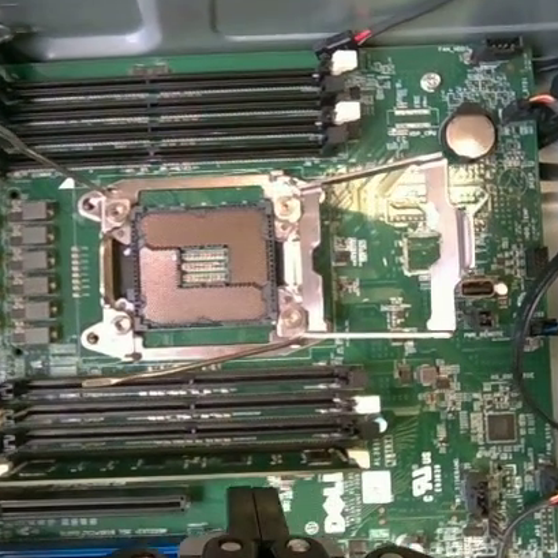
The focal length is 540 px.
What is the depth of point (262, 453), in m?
0.22
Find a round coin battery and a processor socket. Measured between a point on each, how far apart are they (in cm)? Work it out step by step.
Round coin battery: at (467, 135), depth ≈ 22.2 cm
Processor socket: at (193, 262), depth ≈ 22.5 cm
Offset in the image plane ≈ 12.6 cm
Depth offset = 22.5 - 22.2 = 0.3 cm
Total distance = √(offset in the image plane² + depth offset²) = √(12.6² + 0.3²) = 12.6 cm
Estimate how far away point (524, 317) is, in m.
0.18
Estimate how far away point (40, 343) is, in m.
0.22
